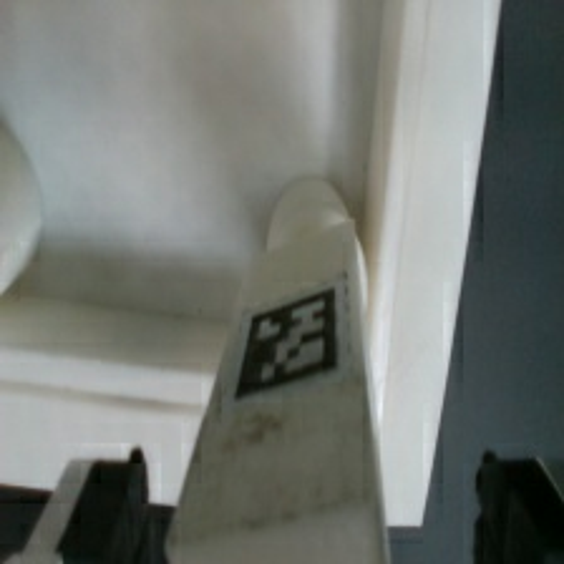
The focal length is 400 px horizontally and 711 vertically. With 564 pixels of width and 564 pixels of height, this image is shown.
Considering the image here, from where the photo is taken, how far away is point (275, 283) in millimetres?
104

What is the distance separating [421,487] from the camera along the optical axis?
14.1 cm

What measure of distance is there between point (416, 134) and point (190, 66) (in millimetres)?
76

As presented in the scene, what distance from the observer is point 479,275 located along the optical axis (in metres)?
0.16

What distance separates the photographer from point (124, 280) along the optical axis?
5.93 inches

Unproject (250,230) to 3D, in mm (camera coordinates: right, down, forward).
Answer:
(-13, -10, 149)

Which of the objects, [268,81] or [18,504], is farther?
[18,504]

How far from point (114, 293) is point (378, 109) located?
103mm

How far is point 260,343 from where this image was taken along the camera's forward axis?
91 mm

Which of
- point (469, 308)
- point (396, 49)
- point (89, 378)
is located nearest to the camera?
point (396, 49)

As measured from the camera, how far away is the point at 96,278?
0.15 m

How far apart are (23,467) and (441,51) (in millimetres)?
156

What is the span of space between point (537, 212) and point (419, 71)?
7.3cm

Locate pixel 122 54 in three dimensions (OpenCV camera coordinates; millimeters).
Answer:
(-56, -43, 136)

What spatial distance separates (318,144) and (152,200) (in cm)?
6.2

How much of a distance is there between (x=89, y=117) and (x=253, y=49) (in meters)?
0.06

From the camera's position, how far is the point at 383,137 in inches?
4.74

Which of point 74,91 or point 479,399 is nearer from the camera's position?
point 74,91

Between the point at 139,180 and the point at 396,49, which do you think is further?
the point at 139,180

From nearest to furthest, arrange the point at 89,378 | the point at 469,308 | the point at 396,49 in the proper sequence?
the point at 396,49 → the point at 89,378 → the point at 469,308

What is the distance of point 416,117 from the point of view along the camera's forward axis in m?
0.12

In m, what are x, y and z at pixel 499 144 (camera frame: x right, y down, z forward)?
(0.079, -0.028, 0.148)

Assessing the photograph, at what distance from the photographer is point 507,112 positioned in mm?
146
